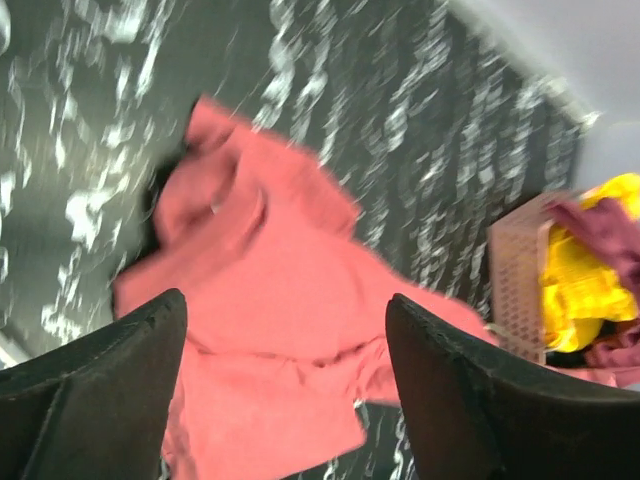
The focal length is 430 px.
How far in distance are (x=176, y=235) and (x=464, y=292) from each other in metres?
0.478

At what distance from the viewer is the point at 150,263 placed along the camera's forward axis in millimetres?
334

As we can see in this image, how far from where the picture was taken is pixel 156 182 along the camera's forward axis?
33.9 centimetres

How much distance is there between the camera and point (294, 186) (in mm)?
428

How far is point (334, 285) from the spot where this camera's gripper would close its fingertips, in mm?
305

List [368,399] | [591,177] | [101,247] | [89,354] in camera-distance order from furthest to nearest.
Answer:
[591,177], [368,399], [101,247], [89,354]

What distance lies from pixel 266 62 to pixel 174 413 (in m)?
0.326

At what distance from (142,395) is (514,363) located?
0.276 ft

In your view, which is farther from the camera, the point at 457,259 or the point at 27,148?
the point at 457,259

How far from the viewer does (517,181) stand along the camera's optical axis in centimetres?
73.8

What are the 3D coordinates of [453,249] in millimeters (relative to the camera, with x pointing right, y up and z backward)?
(192, -14, -637)

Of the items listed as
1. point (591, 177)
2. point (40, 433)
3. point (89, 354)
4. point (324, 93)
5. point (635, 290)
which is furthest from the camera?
point (591, 177)

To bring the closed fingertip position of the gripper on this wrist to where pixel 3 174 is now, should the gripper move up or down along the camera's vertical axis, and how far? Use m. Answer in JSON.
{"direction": "up", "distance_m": 0.063}

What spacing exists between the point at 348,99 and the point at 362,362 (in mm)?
292

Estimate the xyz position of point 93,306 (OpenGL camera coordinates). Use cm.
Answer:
(-17.3, -5.1, -31.8)

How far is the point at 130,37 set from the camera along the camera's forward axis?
313mm

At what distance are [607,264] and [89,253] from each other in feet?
2.049

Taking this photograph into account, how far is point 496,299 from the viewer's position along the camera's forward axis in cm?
70.5

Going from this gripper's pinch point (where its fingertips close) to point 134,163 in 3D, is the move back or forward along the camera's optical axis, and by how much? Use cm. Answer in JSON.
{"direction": "forward", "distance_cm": 17.7}

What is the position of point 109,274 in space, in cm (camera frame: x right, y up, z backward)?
(-16.3, -2.7, -32.4)

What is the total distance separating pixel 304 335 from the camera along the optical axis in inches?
17.28

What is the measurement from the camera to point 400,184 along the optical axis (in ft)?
1.772

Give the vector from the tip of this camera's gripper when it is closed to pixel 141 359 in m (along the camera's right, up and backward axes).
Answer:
(-0.030, -0.009, 0.048)

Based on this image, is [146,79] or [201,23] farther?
[201,23]

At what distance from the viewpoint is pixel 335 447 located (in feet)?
1.597

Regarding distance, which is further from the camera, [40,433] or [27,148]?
[27,148]

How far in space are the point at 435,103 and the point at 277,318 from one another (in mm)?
346
